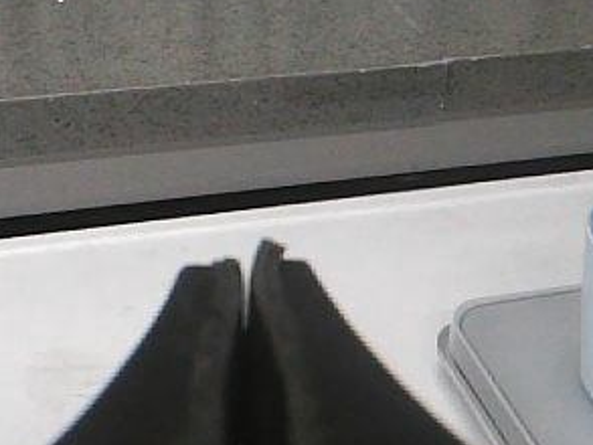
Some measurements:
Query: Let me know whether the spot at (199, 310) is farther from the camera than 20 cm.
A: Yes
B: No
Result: B
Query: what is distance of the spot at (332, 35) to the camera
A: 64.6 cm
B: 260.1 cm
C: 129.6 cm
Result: A
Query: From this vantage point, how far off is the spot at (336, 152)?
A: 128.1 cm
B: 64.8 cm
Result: B
